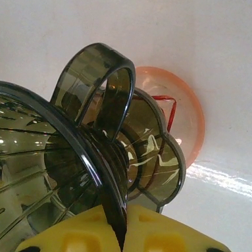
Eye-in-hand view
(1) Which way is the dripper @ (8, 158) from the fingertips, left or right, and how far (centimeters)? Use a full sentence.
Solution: Centering the tool tip on the dripper @ (8, 158) calls for a sideways translation of 6.0 centimeters to the left.
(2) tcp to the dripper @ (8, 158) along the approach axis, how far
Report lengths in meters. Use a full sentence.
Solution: Projected onto the approach axis, the distance from the fingertips to the dripper @ (8, 158) comes to 0.044 meters.
